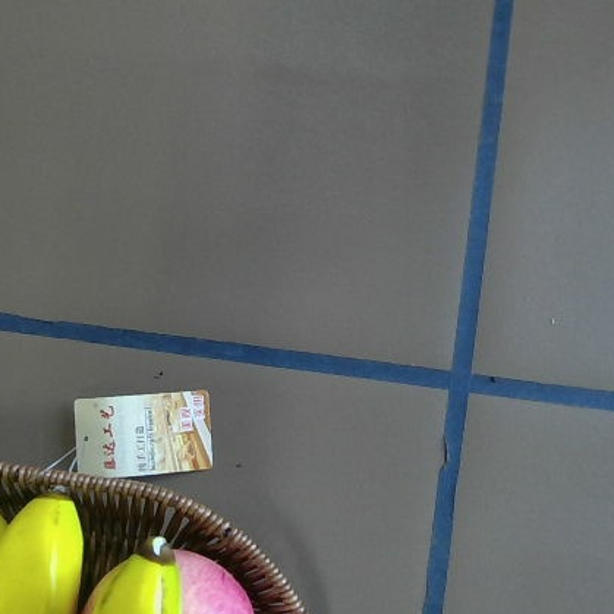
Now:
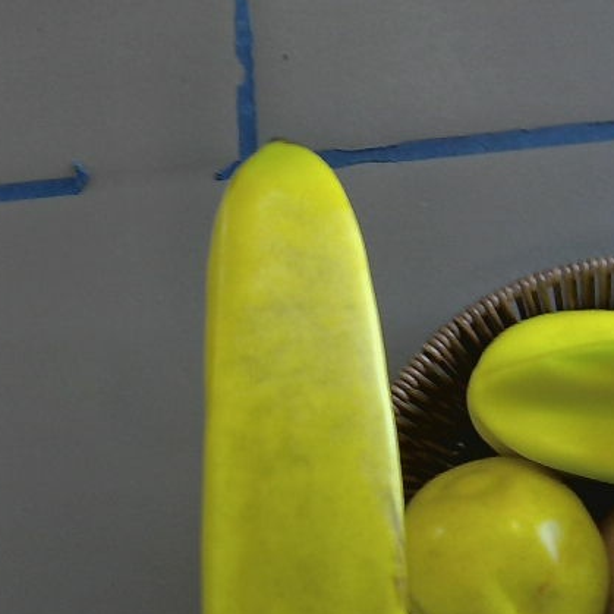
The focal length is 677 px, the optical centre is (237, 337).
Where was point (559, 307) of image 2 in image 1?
out of view
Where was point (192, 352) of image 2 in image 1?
out of view
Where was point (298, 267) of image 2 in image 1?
moved
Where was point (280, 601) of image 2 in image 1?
out of view
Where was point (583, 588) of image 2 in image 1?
out of view
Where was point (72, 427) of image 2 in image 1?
out of view
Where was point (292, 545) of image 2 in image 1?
out of view
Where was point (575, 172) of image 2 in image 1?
out of view
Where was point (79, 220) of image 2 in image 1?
out of view
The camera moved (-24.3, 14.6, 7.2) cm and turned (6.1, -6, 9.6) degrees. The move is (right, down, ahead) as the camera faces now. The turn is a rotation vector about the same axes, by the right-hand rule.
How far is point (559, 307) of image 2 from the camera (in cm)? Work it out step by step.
Same point in image 1: out of view, so can't triangulate
Depth by eye: about 27.3 cm
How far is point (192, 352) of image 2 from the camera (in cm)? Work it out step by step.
Same point in image 1: out of view, so can't triangulate
Depth by eye: about 33.9 cm
